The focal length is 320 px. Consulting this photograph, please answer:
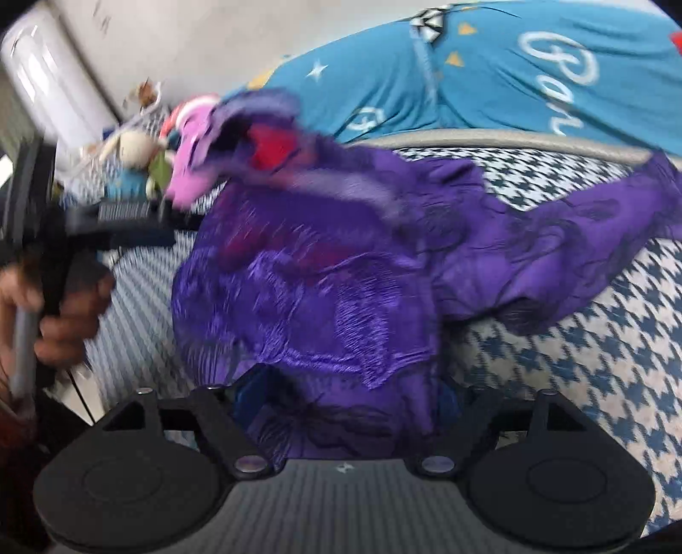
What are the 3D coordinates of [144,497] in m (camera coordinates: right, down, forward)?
(-0.035, 0.036, 0.040)

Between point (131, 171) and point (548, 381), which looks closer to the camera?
point (548, 381)

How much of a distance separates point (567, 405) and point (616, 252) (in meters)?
0.120

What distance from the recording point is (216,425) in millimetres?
69

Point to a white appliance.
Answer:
(43,76)

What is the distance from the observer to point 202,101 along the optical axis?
57.3cm

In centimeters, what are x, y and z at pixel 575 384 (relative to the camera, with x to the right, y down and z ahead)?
(11.6, 4.4, 12.3)

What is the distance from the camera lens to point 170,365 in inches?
10.65

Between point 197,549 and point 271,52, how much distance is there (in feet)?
2.454

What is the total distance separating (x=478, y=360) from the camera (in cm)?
16.0

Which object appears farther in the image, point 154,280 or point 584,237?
point 154,280

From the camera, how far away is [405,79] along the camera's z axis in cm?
33.2

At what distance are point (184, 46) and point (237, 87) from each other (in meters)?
0.251

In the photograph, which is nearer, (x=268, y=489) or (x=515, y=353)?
(x=268, y=489)

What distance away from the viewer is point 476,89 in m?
0.283

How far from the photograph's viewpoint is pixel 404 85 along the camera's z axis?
1.109ft

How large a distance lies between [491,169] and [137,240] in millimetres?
295

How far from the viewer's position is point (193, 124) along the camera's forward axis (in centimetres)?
54.9
